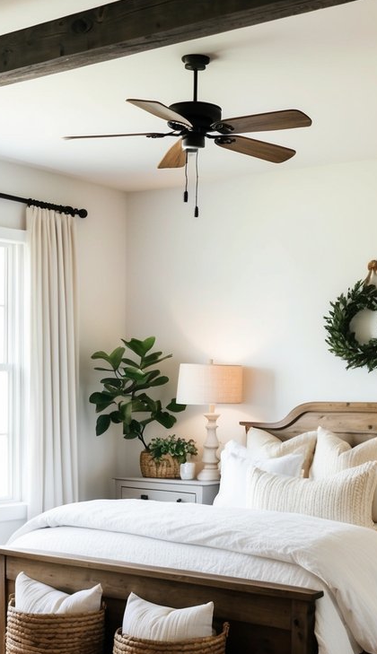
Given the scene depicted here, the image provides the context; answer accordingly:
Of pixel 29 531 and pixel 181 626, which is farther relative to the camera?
pixel 29 531

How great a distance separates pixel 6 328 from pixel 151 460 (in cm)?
130

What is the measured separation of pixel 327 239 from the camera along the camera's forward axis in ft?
19.4

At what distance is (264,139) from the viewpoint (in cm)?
522

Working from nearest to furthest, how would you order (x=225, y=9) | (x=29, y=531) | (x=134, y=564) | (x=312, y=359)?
1. (x=225, y=9)
2. (x=134, y=564)
3. (x=29, y=531)
4. (x=312, y=359)

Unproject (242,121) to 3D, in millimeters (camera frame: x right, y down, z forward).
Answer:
(230, -858, 3893)

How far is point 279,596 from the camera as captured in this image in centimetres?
338

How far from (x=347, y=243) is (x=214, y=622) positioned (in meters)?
2.93

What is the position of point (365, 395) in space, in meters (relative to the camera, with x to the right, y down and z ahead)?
(1.11, 0.43, 5.66)

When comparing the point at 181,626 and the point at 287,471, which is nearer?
the point at 181,626

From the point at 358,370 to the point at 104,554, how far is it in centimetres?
232

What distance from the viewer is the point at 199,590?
12.0ft

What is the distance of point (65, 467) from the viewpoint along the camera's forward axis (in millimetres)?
6183

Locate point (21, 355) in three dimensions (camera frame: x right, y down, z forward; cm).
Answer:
(-108, 19, 606)

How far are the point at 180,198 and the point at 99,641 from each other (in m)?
3.77

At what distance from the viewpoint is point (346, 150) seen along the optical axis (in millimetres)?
5520

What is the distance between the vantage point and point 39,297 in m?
6.09

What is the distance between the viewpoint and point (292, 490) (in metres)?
4.53

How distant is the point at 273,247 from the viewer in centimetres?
618

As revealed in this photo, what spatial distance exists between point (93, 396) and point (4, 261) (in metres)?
1.07

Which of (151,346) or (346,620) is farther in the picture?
(151,346)

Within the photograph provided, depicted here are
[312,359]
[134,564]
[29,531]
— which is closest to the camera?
[134,564]

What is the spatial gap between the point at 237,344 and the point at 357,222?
47.5 inches
